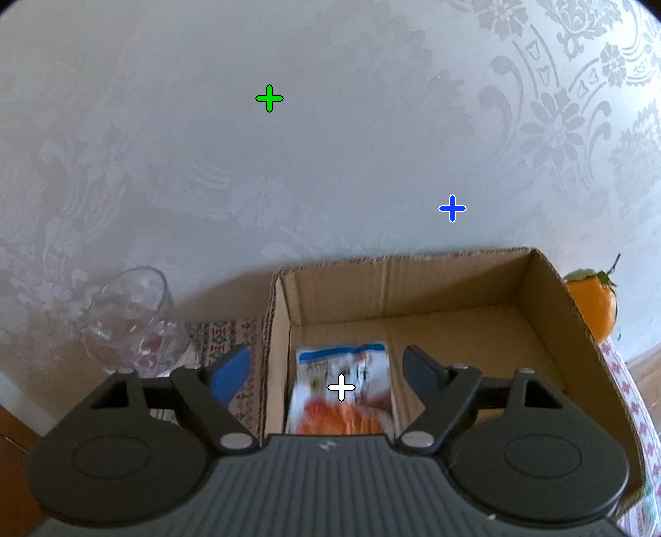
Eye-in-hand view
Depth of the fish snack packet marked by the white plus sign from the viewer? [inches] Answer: 8.4
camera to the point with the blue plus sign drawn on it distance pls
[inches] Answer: 9.0
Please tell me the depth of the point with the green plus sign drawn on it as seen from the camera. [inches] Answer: 6.6
